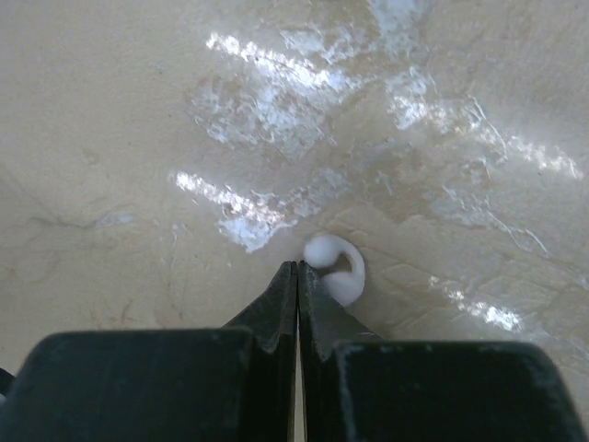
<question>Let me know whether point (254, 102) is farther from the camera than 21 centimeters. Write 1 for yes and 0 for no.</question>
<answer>0</answer>
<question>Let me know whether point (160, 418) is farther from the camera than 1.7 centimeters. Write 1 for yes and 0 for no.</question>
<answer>1</answer>
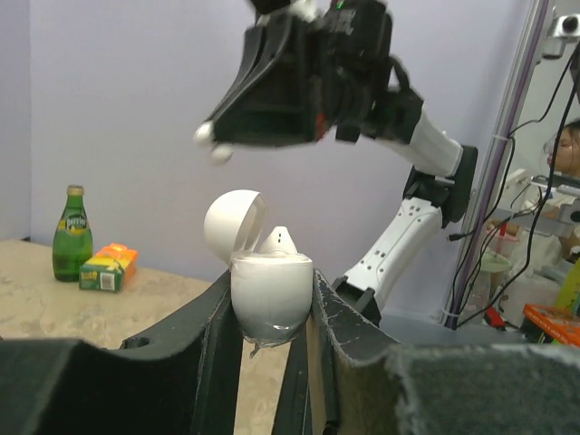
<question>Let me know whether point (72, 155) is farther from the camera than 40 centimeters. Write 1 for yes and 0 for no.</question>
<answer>1</answer>
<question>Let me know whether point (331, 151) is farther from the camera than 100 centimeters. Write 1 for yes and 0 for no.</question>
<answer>0</answer>
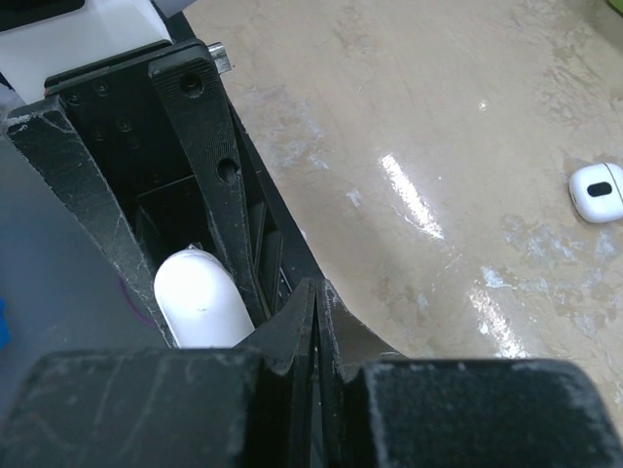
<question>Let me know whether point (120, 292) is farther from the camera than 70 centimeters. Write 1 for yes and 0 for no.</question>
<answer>0</answer>
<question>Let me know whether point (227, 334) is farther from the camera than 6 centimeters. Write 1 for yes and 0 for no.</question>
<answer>1</answer>
